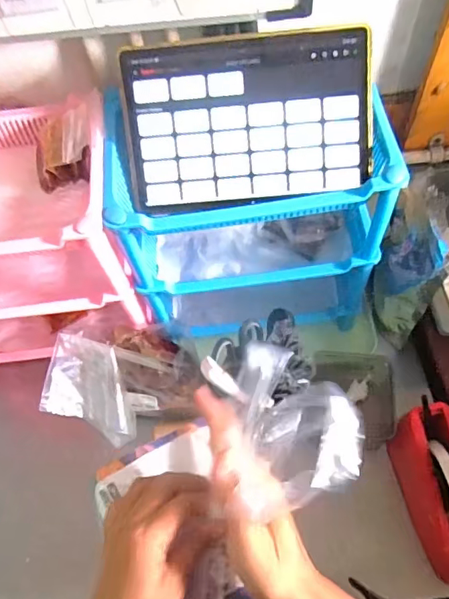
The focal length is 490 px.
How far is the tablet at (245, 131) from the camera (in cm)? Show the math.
Edge pixels: (124, 118), (371, 118)
Actual span ≈ 26.1 cm
Apparent span = 371 − 124 = 247 px
Distance from the camera = focal length × actual span / apparent span = 490 × 26.1 / 247 = 51.8 cm
